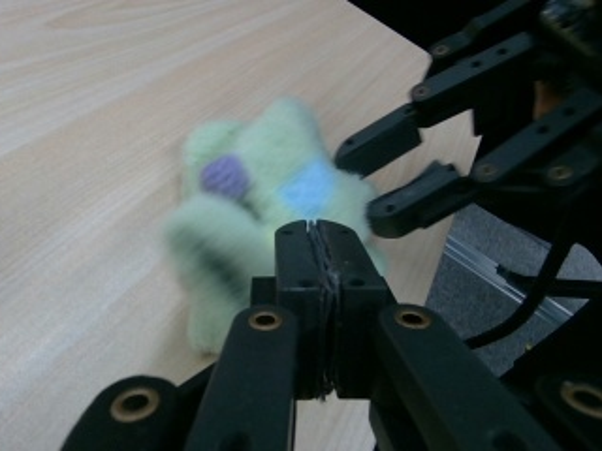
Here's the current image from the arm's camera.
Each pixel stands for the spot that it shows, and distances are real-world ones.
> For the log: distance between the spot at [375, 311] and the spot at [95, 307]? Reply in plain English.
They're about 11.1 centimeters apart.
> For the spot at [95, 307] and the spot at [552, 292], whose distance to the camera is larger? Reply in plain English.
That would be the spot at [552, 292].
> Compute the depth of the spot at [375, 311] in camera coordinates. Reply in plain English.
Roughly 7.4 centimeters.
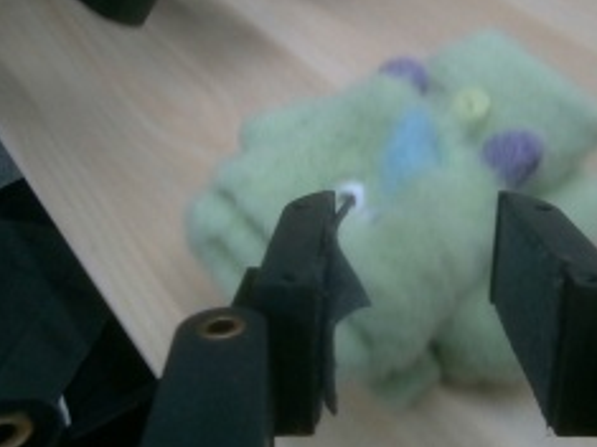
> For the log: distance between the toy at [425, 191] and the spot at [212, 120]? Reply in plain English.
They're about 10.5 centimeters apart.
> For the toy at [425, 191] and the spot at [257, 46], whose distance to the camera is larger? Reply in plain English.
That would be the spot at [257, 46].
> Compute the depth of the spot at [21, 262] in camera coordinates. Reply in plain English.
Roughly 30.1 centimeters.
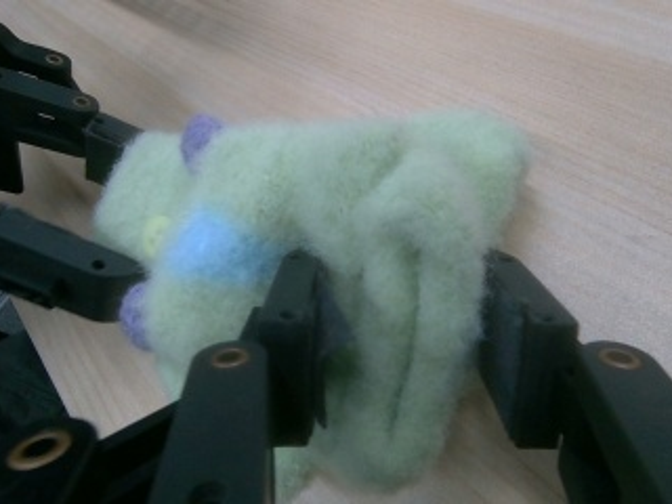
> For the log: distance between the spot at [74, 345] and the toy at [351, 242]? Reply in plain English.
They're about 13.2 centimeters apart.
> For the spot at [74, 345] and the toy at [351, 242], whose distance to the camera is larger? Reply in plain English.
That would be the spot at [74, 345].
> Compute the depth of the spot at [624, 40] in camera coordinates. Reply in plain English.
Roughly 12.4 centimeters.
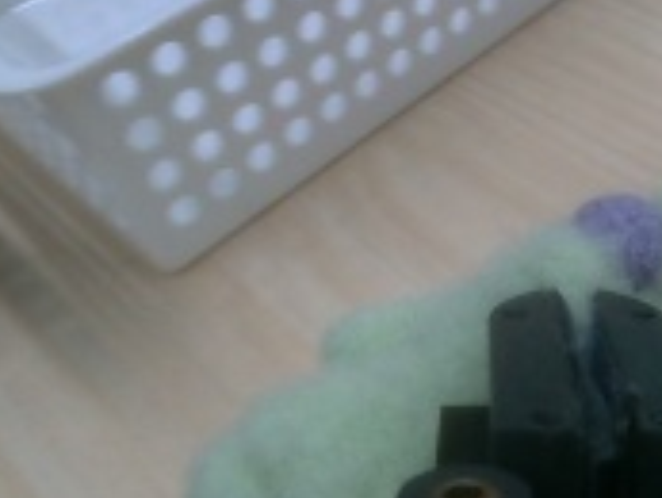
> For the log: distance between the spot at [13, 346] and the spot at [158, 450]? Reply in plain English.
They're about 6.5 centimeters apart.
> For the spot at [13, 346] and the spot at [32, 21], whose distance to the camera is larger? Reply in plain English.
That would be the spot at [32, 21].
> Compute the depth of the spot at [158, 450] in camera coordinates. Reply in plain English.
Roughly 23.6 centimeters.
